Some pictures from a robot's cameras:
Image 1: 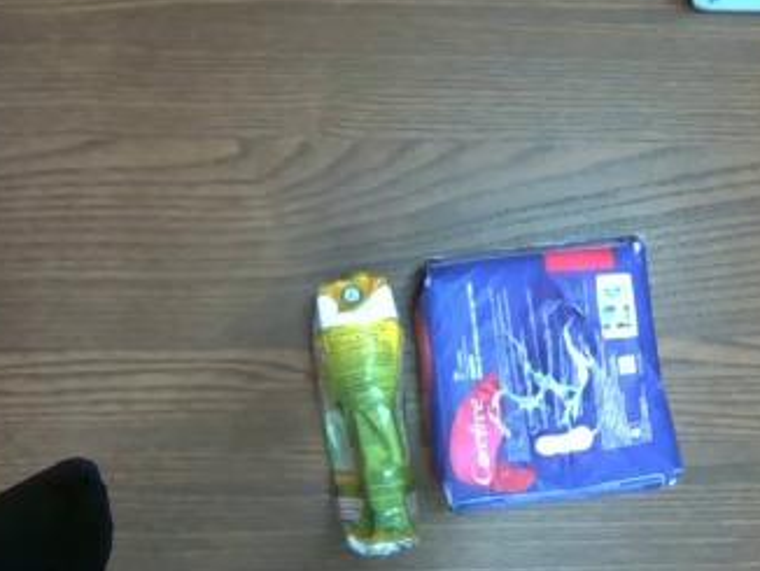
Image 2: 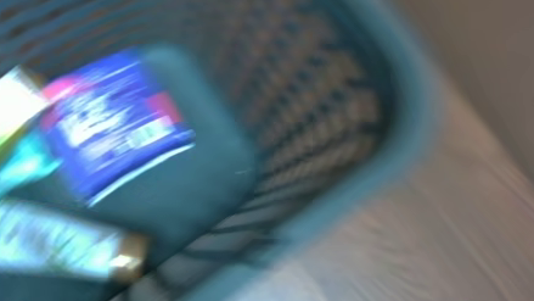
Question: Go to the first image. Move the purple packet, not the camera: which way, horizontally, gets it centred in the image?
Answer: Left

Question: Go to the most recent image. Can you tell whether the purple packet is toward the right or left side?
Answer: Left

